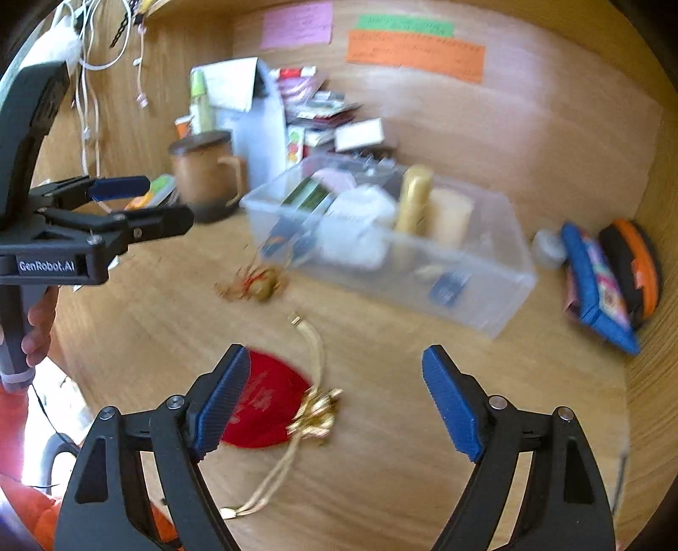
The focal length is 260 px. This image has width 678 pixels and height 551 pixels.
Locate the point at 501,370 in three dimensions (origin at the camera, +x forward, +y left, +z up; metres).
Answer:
(0.184, -0.144, -0.076)

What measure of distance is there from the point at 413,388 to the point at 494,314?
0.093m

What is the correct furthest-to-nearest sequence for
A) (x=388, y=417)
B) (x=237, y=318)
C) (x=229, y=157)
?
(x=229, y=157)
(x=237, y=318)
(x=388, y=417)

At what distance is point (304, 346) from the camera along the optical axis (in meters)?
0.202

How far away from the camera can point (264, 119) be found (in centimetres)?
30.5

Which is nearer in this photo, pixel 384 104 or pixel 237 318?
pixel 237 318

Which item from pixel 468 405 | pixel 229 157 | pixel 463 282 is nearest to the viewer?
pixel 468 405

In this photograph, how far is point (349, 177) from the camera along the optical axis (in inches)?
11.98

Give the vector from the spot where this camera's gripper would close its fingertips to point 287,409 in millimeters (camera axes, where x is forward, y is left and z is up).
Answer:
(15, 30, -40)

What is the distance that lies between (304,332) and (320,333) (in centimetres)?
1.3

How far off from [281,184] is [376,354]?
0.652 feet

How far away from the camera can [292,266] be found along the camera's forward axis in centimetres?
25.8

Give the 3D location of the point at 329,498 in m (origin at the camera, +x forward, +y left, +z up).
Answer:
(0.119, 0.004, -0.131)

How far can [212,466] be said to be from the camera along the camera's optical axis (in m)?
0.126

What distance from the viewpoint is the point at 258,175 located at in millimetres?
374

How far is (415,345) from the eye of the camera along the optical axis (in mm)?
205

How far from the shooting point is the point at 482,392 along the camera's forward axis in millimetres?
72

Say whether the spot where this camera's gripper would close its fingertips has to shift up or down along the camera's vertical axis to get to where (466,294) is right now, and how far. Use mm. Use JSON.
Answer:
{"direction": "up", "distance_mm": 26}

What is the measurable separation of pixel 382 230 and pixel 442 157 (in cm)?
25.3

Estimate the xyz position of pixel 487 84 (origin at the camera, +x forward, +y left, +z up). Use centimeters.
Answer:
(23.6, -21.0, 27.2)

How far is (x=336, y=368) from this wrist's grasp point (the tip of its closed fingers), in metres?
0.066

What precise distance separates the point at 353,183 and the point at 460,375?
10.57 inches

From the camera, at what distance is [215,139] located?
0.843 ft

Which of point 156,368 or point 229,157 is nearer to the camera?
point 156,368

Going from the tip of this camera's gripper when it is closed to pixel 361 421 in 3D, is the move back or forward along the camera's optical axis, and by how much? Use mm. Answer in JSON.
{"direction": "forward", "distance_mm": 30}

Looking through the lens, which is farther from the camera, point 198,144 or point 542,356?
point 198,144

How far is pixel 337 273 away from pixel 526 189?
1.048 ft
